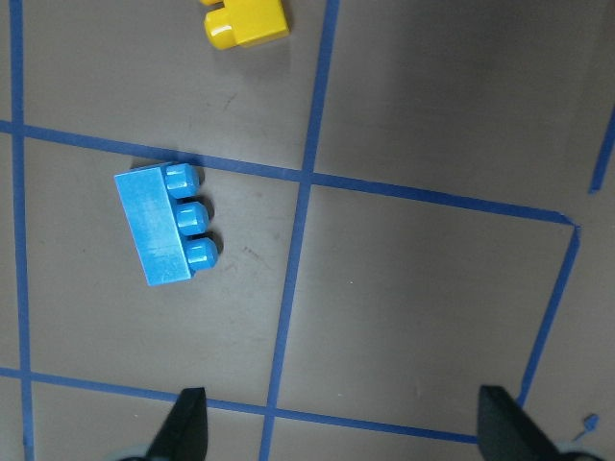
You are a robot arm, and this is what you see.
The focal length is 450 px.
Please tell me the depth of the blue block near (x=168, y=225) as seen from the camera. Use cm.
Estimated at 35.5 centimeters.

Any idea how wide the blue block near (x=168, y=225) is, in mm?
Around 63 millimeters, I'd say.

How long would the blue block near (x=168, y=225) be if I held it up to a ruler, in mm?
Roughly 96 millimeters.

